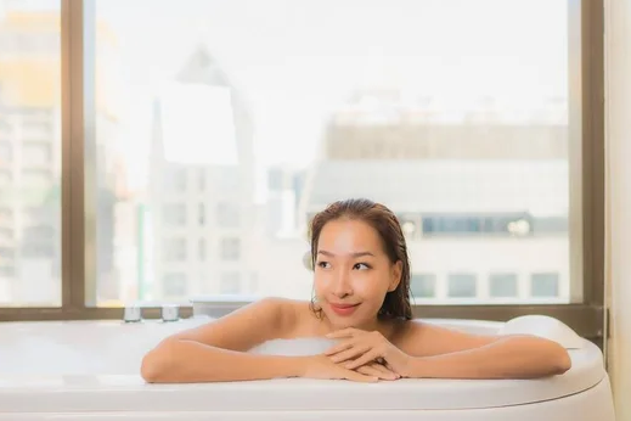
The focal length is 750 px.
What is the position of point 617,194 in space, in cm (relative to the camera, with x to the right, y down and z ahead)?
(82, -4, 203)

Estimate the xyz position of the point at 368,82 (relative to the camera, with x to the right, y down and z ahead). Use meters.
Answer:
(0.17, -0.41, 2.38)

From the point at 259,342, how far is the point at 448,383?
0.47 m

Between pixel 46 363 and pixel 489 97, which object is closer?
pixel 46 363

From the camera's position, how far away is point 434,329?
145cm

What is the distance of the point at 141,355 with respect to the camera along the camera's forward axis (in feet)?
6.31

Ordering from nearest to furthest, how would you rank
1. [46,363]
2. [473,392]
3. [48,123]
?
[473,392] < [46,363] < [48,123]

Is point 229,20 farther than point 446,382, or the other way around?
point 229,20

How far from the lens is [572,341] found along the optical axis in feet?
4.57

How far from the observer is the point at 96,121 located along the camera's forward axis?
2307 mm

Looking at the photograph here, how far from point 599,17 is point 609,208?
1.88 feet

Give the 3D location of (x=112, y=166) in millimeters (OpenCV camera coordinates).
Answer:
(-636, -139, 2346)

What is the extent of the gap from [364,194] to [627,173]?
0.79 m

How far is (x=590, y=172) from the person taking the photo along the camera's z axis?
219 centimetres

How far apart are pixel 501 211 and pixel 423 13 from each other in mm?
667

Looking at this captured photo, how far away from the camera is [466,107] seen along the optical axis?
2.35m

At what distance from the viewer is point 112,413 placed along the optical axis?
109cm

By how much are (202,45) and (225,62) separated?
0.30 feet

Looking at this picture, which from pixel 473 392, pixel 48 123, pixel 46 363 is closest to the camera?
pixel 473 392

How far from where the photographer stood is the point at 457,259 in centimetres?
235

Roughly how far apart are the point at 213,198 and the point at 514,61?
104 cm

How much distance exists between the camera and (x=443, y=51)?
92.8 inches

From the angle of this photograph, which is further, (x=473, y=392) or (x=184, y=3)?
(x=184, y=3)
